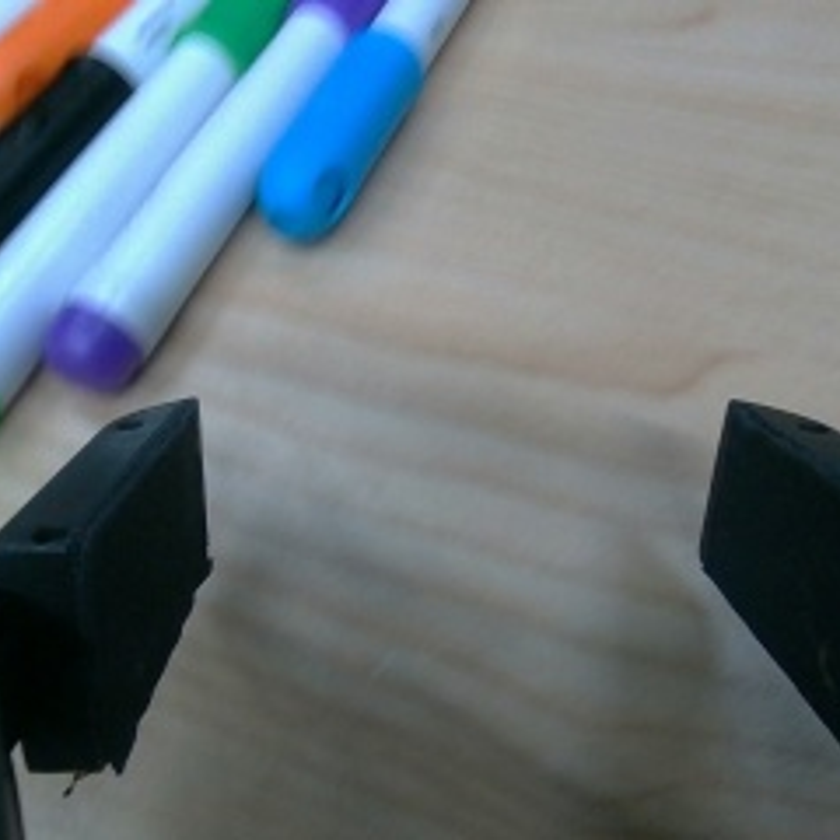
The purple cap at <89, 355> measures 1.4 cm across.
The picture puts the light-blue marker at <327, 152> at a depth of 13.4 cm.
From the lens, the purple cap at <89, 355> is about 11.8 cm away.
The estimated distance from the light-blue marker at <327, 152> to the purple cap at <89, 355> is 5.4 cm.
